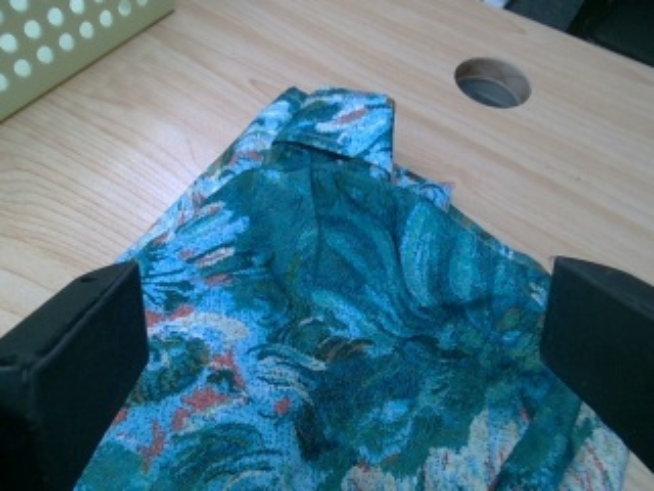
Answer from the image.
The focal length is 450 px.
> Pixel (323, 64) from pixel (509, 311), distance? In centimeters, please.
20.5 cm
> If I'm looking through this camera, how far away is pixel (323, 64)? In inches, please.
11.5 in
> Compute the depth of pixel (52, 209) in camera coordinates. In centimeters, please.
21.7 cm
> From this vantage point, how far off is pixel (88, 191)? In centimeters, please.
22.5 cm
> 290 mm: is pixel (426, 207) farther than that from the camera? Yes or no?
no
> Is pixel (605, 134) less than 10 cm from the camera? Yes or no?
no
